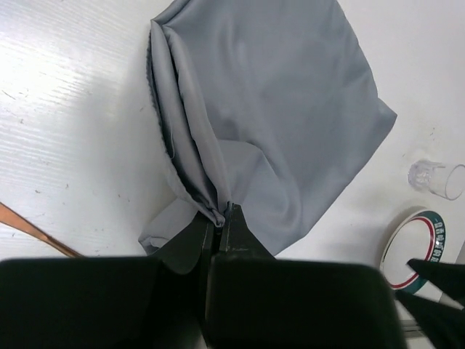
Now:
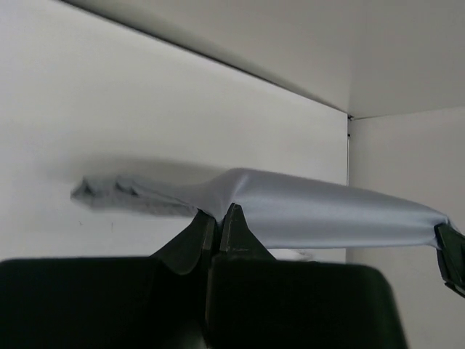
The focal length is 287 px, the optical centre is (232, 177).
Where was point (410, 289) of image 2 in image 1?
out of view
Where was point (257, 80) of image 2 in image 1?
out of view
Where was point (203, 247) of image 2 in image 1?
on the gripper
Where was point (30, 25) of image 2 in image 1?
out of view
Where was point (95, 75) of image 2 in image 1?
out of view
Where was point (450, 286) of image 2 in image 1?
out of view
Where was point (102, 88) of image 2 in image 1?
out of view
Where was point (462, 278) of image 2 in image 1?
out of view
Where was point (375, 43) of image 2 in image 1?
out of view
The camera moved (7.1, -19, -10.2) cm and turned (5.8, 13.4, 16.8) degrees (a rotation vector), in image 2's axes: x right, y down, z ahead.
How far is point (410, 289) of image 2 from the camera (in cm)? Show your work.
In image 1: out of view, so can't triangulate
Estimated depth ≈ 82.5 cm
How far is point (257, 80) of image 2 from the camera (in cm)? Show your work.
In image 1: out of view, so can't triangulate
Estimated depth ≈ 64.8 cm
